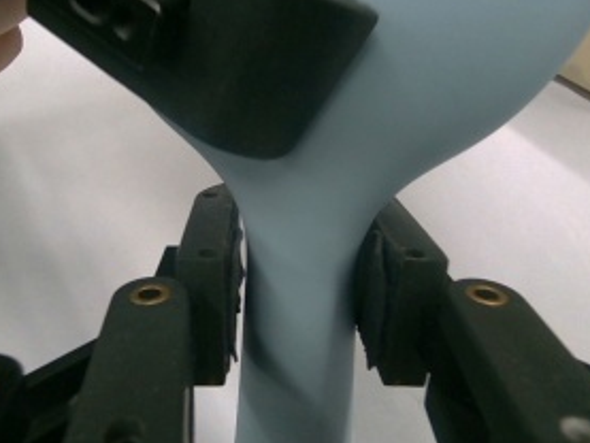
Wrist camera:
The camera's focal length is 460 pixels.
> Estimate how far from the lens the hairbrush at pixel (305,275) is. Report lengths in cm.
Its depth is about 8.7 cm.
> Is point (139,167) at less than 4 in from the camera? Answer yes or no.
No.
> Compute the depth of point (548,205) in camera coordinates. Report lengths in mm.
It's roughly 222 mm from the lens.
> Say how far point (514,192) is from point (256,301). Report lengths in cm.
That's roughly 17.7 cm.
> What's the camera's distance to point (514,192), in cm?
22.5 cm or so.
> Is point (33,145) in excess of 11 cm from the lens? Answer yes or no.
Yes.
